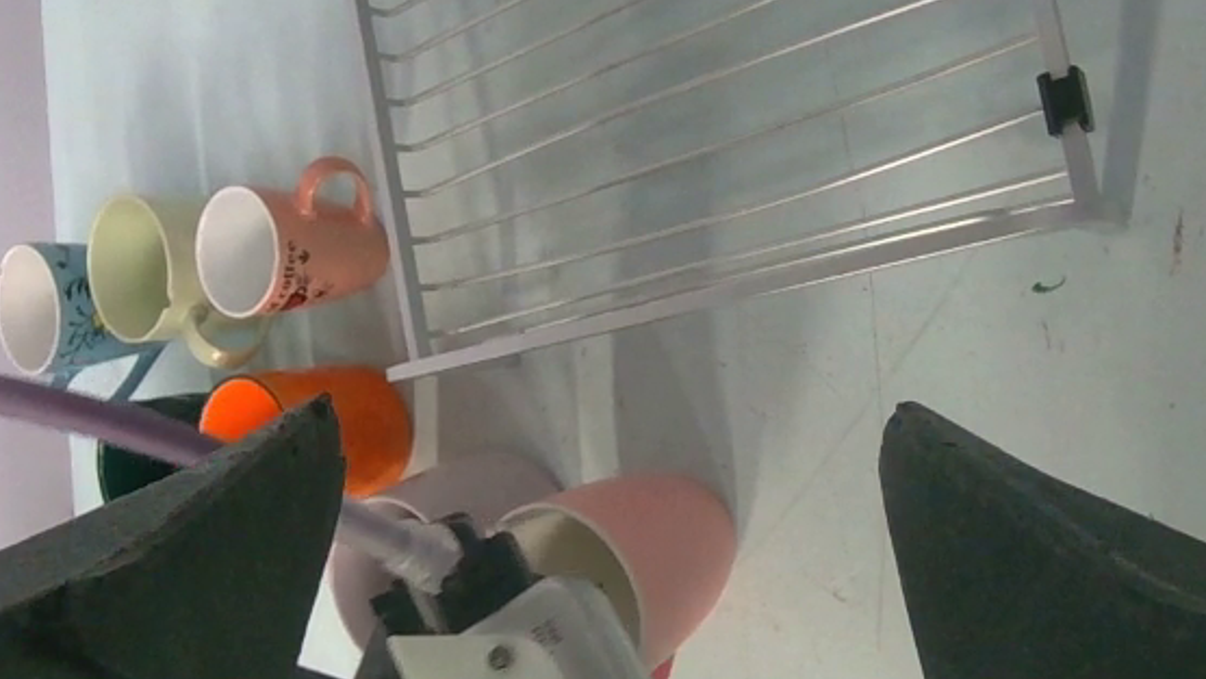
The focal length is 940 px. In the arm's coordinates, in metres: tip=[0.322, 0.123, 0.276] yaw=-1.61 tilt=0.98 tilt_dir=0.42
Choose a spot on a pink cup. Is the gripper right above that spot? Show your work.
Pink cup: at (634, 530)
Where the gripper would land: (985, 325)
Offset right in the image ≈ -0.113 m
Offset up in the image ≈ -0.080 m
Image right, in the arm's axes = (cos(yaw), sin(yaw)) = (cos(-1.61), sin(-1.61)) = (-0.039, -0.999)
Image up, in the arm's axes = (-sin(yaw), cos(yaw)) = (0.999, -0.039)
Move = offset right * image right + offset up * image up = -0.113 * (-0.039, -0.999) + (-0.080) * (0.999, -0.039) = (-0.076, 0.116) m
Target = tip + move = (0.322, 0.123) + (-0.076, 0.116) = (0.246, 0.239) m
Distance to move = sqrt((-0.076)^2 + 0.116^2) = 0.139 m
Lined up (within 0.02 m)? 0.139 >= 0.02, so no
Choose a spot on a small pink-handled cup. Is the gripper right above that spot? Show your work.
Small pink-handled cup: at (289, 246)
Where the gripper would land: (985, 325)
Offset right in the image ≈ -0.319 m
Offset up in the image ≈ 0.033 m
Image right, in the arm's axes = (cos(yaw), sin(yaw)) = (cos(-1.61), sin(-1.61)) = (-0.039, -0.999)
Image up, in the arm's axes = (-sin(yaw), cos(yaw)) = (0.999, -0.039)
Move = offset right * image right + offset up * image up = -0.319 * (-0.039, -0.999) + 0.033 * (0.999, -0.039) = (0.045, 0.317) m
Target = tip + move = (0.322, 0.123) + (0.045, 0.317) = (0.367, 0.440) m
Distance to move = sqrt(0.045^2 + 0.317^2) = 0.320 m
Lined up (within 0.02 m)? 0.320 >= 0.02, so no
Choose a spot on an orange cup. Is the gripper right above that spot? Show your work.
Orange cup: at (250, 398)
Where the gripper would land: (985, 325)
Offset right in the image ≈ -0.356 m
Offset up in the image ≈ -0.048 m
Image right, in the arm's axes = (cos(yaw), sin(yaw)) = (cos(-1.61), sin(-1.61)) = (-0.039, -0.999)
Image up, in the arm's axes = (-sin(yaw), cos(yaw)) = (0.999, -0.039)
Move = offset right * image right + offset up * image up = -0.356 * (-0.039, -0.999) + (-0.048) * (0.999, -0.039) = (-0.034, 0.358) m
Target = tip + move = (0.322, 0.123) + (-0.034, 0.358) = (0.288, 0.481) m
Distance to move = sqrt((-0.034)^2 + 0.358^2) = 0.360 m
Lined up (within 0.02 m)? 0.360 >= 0.02, so no
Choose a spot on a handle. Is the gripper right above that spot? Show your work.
Handle: at (326, 165)
Where the gripper would land: (985, 325)
Offset right in the image ≈ -0.309 m
Offset up in the image ≈ 0.074 m
Image right, in the arm's axes = (cos(yaw), sin(yaw)) = (cos(-1.61), sin(-1.61)) = (-0.039, -0.999)
Image up, in the arm's axes = (-sin(yaw), cos(yaw)) = (0.999, -0.039)
Move = offset right * image right + offset up * image up = -0.309 * (-0.039, -0.999) + 0.074 * (0.999, -0.039) = (0.086, 0.306) m
Target = tip + move = (0.322, 0.123) + (0.086, 0.306) = (0.408, 0.429) m
Distance to move = sqrt(0.086^2 + 0.306^2) = 0.318 m
Lined up (within 0.02 m)? 0.318 >= 0.02, so no
